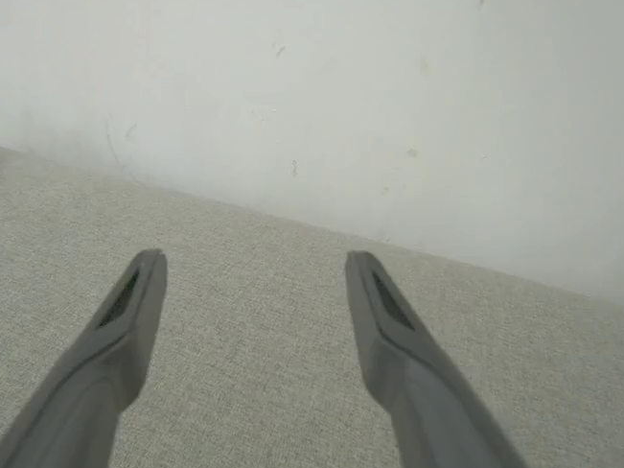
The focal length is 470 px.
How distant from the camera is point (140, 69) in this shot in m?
0.54

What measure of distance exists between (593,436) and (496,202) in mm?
275

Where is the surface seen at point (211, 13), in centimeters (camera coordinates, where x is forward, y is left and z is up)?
(48.4, 10.6, 23.1)

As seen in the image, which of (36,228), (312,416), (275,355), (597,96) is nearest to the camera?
(312,416)

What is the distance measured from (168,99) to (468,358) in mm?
440

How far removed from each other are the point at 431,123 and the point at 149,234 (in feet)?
0.95

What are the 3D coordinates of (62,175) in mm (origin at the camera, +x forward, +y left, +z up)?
(466, 262, 62)

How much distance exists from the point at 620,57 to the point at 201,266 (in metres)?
0.37

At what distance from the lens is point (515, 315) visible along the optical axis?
338mm

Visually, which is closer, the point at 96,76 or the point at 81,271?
the point at 81,271

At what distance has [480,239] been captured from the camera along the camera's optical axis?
0.52m

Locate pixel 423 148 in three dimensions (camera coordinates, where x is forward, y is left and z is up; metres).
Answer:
(0.486, -0.109, 0.087)

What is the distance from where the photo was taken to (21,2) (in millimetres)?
544

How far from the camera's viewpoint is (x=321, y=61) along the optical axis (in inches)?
18.69

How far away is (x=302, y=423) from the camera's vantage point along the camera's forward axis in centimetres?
23.7

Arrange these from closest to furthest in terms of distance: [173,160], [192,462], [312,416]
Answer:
[192,462], [312,416], [173,160]

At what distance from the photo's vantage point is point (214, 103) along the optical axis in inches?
21.02

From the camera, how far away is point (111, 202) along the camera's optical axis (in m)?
0.42

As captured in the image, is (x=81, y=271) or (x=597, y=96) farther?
(x=597, y=96)

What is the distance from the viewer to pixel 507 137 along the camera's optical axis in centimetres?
45.8

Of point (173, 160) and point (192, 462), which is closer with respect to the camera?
point (192, 462)

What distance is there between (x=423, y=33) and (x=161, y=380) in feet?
1.21

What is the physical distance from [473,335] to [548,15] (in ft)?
0.90
